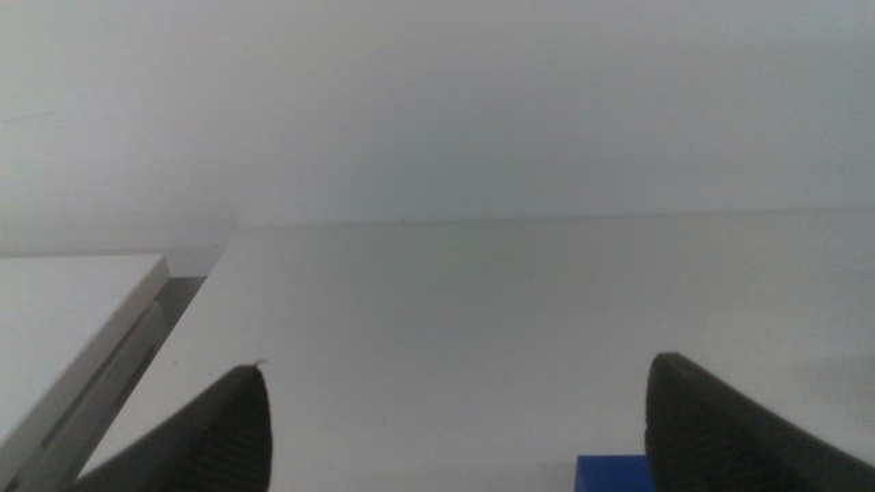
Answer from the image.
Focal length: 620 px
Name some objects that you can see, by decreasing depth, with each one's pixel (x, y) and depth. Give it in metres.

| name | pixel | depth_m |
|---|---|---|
| white table | [62, 319] | 0.494 |
| white table | [475, 356] | 0.437 |

